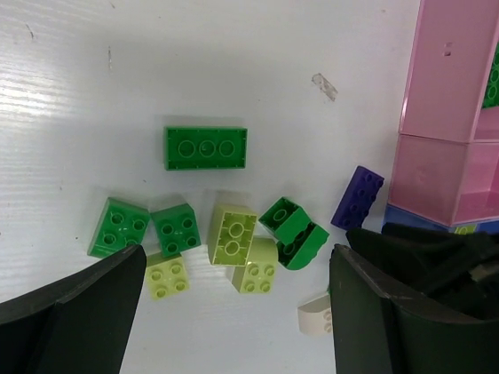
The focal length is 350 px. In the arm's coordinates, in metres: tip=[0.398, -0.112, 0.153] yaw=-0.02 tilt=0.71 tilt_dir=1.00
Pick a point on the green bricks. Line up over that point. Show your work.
Green bricks: pixel (205, 148)
Spot straight below the gripper: (158, 189)
Error right in the image ≈ 0.035 m
Error up in the image ≈ 0.031 m
Image right, in the arm's axes = (cos(yaw), sin(yaw)) = (cos(-0.02), sin(-0.02)) = (1.000, -0.020)
Image up, in the arm's axes = (-sin(yaw), cos(yaw)) = (0.020, 1.000)
Move = error right × image right + error up × image up = 0.035 × (1.000, -0.020) + 0.031 × (0.020, 1.000) = (0.036, 0.030) m
Goal = tip + move = (0.398, -0.112) + (0.036, 0.030) = (0.434, -0.082) m
Length of the move = √(0.036² + 0.030²) = 0.047 m
Already lined up (within 0.02 m)? 0.047 ≥ 0.02, so no
